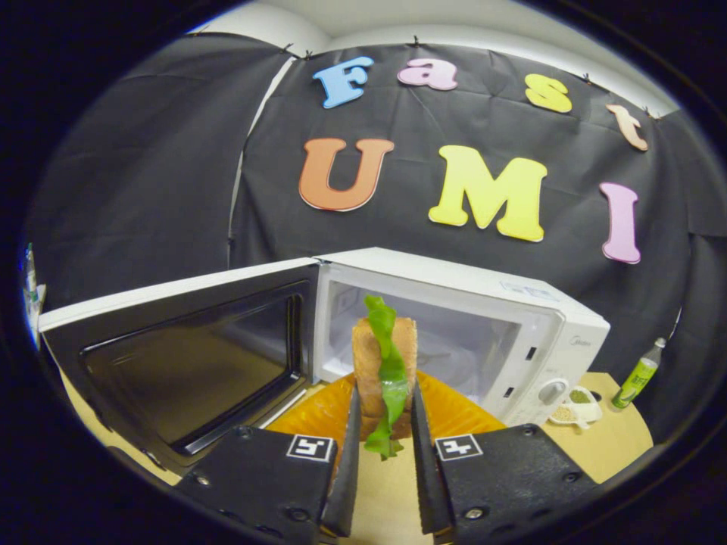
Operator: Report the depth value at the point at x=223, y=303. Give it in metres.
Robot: 0.193 m
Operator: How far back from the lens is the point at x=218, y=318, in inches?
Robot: 7.5 in
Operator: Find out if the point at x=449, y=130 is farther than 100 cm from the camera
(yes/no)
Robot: no
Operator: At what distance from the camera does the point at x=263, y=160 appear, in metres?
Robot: 0.767 m
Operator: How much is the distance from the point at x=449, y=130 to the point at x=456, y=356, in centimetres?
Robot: 75.1 cm
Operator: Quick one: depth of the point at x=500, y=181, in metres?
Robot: 0.584 m
